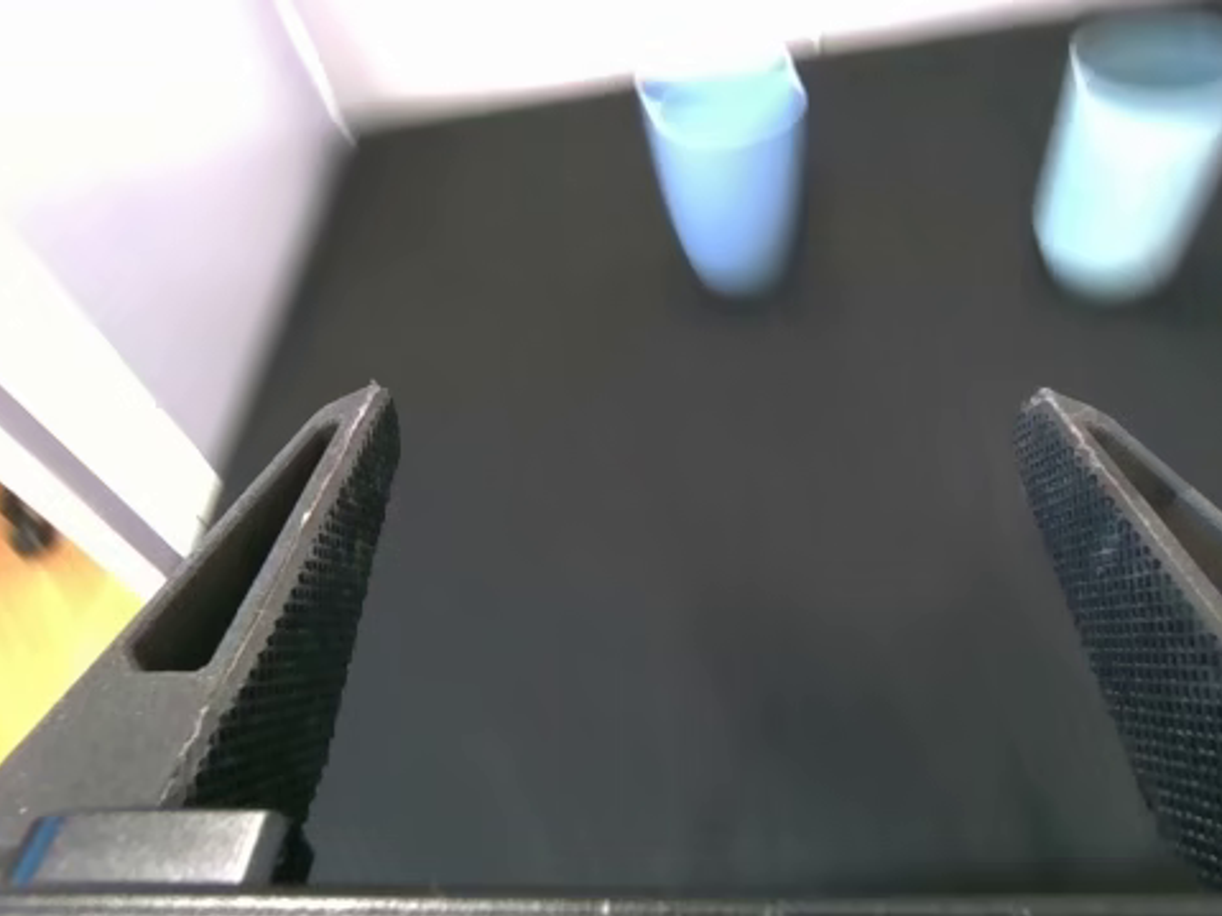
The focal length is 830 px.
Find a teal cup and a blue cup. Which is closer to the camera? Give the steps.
Teal cup: at (1139, 149), depth ≈ 36.0 cm
Blue cup: at (725, 167), depth ≈ 40.2 cm
Comparison: 36.0 < 40.2
Closer to the camera: teal cup
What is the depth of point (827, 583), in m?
0.34
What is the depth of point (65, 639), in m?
1.25
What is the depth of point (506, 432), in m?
0.43
